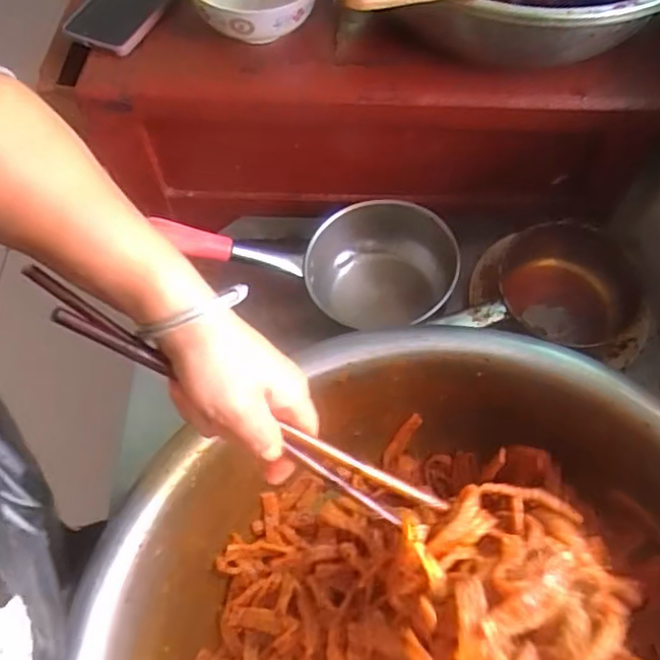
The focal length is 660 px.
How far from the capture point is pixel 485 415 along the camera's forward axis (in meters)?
0.633

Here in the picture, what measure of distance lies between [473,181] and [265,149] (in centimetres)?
23.2

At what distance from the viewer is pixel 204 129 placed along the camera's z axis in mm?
666

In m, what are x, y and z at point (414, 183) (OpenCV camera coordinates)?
(0.096, -0.166, 0.730)

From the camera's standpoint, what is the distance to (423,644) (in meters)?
0.437

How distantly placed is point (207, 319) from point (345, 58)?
353 millimetres

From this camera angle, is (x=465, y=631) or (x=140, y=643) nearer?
(x=465, y=631)

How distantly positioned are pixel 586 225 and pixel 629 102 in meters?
0.145

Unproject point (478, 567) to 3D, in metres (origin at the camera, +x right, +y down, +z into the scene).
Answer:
(0.100, 0.158, 0.455)

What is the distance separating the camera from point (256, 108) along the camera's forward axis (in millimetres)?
621

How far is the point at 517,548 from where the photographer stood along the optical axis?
0.452 m

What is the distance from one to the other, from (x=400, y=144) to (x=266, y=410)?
375mm

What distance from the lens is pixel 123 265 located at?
37.5 cm

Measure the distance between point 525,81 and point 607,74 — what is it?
0.256 feet

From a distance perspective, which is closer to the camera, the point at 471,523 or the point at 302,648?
the point at 471,523

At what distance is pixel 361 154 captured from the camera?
69.0cm

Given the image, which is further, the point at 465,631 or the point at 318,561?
the point at 318,561

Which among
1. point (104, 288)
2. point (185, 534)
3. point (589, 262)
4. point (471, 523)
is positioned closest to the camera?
point (104, 288)

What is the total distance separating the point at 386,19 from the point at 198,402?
397 mm

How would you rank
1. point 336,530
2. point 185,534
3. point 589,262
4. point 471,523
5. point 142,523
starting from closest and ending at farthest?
point 471,523
point 142,523
point 185,534
point 336,530
point 589,262

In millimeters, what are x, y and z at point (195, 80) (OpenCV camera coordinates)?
(-131, -244, 631)

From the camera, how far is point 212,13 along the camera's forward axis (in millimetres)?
588

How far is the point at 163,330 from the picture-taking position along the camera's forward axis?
1.266ft
